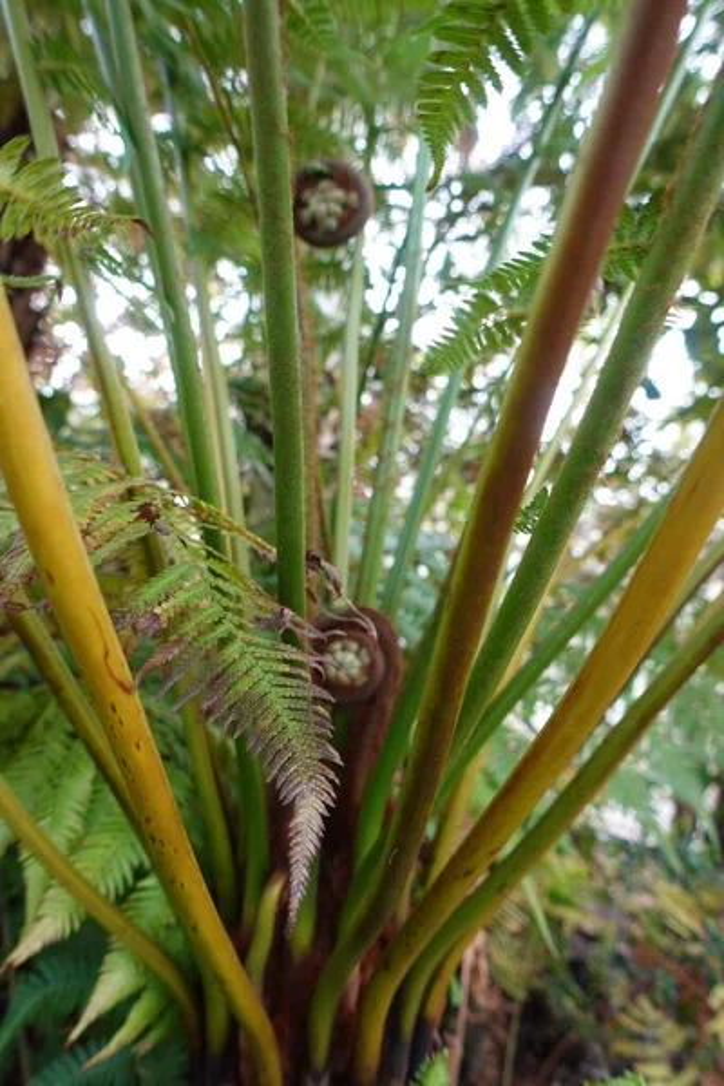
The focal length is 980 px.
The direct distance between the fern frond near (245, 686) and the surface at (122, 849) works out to 32.3 cm.
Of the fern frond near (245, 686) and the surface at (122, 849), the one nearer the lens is the fern frond near (245, 686).
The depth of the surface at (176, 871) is 54.1 cm.
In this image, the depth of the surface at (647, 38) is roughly 37.2 cm.
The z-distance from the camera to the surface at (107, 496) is 54.8 cm.
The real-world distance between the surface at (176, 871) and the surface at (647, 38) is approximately 46.2 cm.
